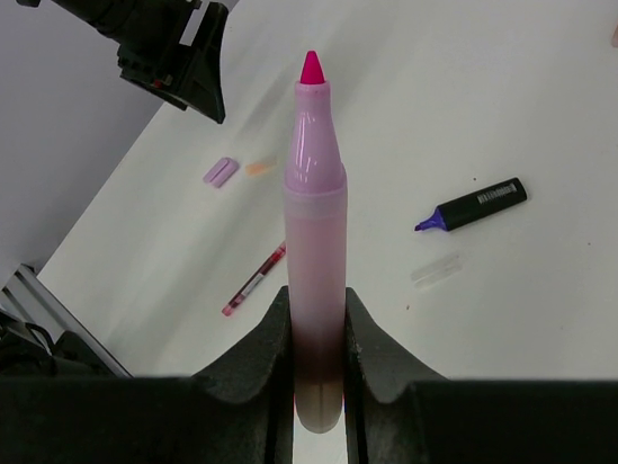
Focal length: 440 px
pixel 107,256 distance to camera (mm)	616
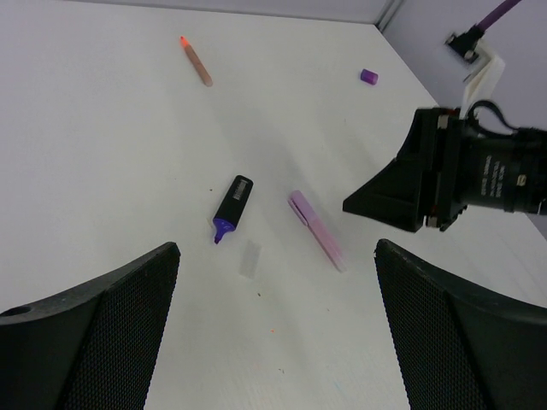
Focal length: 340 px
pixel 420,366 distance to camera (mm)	101
